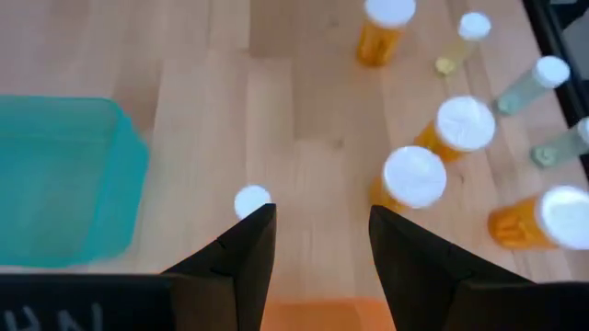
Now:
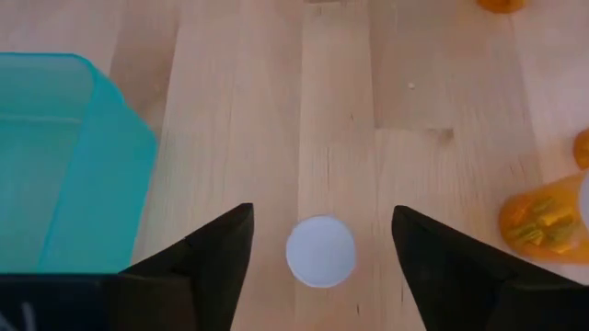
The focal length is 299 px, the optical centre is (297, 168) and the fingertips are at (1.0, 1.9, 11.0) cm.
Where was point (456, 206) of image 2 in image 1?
[344, 188]
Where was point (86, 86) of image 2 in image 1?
[110, 119]
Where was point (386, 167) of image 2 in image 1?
[301, 166]
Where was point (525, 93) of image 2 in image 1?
[386, 118]
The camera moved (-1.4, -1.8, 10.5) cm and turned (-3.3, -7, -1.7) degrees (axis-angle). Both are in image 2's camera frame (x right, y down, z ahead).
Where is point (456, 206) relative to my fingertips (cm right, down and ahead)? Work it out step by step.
In image 1: (344, 188)
Lens distortion: small
Corrected for the turn = (344, 188) rotated by (3.3, 7, 1.7) degrees = (382, 173)
Shift in x = 382 - 456 = -74 px
Pixels from centre = 382 - 297 = 85 px
Depth = (focal length * move right - pixels from centre * move ahead) / shift = (299 * (-1.4) - 85 * 10.5) / (-74) = (-418.6 - 892.5) / (-74) = -1311.1 / (-74) = 17.7 cm
Right of the camera = (x - centre x) * depth / focal length = (456 - 297) * 17.7 / 299 = 9.4 cm
Down from the camera = (y - centre y) * depth / focal length = (206 - 168) * 17.7 / 299 = 2.2 cm
From the fingertips = (right, down, depth) - fingertips = (9.4, 2.2, 17.7) - (1.0, 1.9, 11.0) = (8.4, 0.3, 6.7) cm
Is that point where the fingertips would close? no
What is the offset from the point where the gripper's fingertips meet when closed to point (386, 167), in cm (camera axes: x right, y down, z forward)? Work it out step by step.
In image 1: (301, 166)
Lens distortion: small
Corrected for the turn = (301, 166) rotated by (3.3, 7, 1.7) degrees = (338, 149)
Shift in x = 338 - 386 = -48 px
Pixels from centre = 338 - 297 = 41 px
Depth = (focal length * move right - pixels from centre * move ahead) / shift = (299 * (-1.4) - 41 * 10.5) / (-48) = (-418.6 - 430.5) / (-48) = -849.1 / (-48) = 17.7 cm
Right of the camera = (x - centre x) * depth / focal length = (386 - 297) * 17.7 / 299 = 5.3 cm
Down from the camera = (y - centre y) * depth / focal length = (167 - 168) * 17.7 / 299 = -0.1 cm
From the fingertips = (right, down, depth) - fingertips = (5.3, -0.1, 17.7) - (1.0, 1.9, 11.0) = (4.3, -2.0, 6.7) cm
Is that point where the fingertips would close? no
